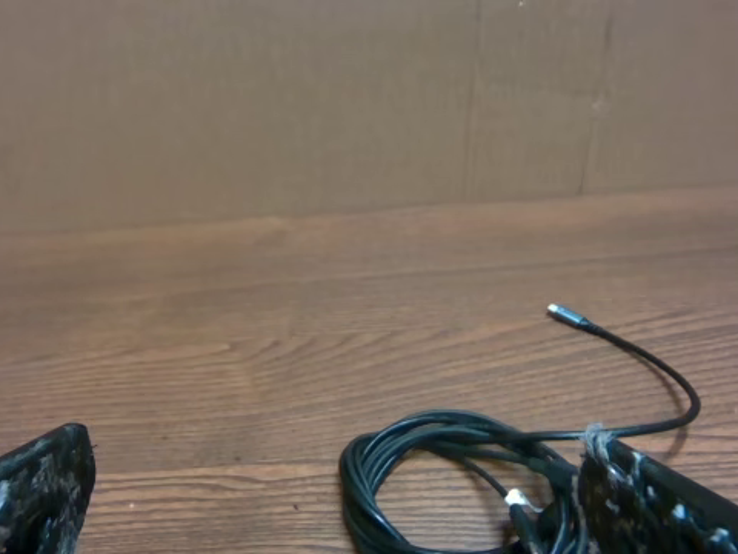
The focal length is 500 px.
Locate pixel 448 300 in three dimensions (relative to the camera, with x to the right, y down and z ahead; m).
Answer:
(0.068, 0.021, 0.437)

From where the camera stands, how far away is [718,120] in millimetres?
604

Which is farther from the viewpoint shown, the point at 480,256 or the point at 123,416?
the point at 480,256

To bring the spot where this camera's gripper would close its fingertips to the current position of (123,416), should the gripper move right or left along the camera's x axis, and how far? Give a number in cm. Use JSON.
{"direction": "left", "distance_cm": 16.1}

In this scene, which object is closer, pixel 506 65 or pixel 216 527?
pixel 216 527

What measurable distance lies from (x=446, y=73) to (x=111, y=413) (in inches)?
18.22

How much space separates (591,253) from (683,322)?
12.0cm

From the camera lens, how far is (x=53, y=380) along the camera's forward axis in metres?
0.364

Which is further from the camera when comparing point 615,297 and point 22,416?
point 615,297

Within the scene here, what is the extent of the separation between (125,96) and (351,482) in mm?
475

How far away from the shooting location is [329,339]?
397 millimetres

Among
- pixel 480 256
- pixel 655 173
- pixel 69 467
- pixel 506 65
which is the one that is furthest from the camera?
pixel 655 173

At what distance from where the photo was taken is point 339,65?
53.3cm

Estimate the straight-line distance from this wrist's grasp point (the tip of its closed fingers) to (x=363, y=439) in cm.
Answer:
21.0

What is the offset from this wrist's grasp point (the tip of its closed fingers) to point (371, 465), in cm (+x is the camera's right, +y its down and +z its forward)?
(0.7, 7.2, 18.5)

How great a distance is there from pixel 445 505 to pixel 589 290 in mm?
256

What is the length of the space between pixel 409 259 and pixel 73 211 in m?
0.412

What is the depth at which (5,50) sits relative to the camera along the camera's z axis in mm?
493

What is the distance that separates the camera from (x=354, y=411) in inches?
12.95

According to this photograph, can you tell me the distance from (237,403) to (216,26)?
38.6 centimetres

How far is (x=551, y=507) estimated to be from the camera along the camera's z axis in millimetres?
252

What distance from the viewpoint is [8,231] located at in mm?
591

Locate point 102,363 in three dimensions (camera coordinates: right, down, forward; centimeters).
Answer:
(-21.0, 6.8, 38.0)

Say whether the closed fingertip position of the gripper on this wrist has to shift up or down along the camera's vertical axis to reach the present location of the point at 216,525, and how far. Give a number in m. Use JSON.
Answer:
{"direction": "down", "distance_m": 0.098}

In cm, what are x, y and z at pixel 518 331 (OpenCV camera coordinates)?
(11.7, 4.3, 39.7)

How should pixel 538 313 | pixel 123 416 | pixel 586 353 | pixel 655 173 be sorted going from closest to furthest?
pixel 123 416 → pixel 586 353 → pixel 538 313 → pixel 655 173

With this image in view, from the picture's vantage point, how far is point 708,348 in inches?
14.61
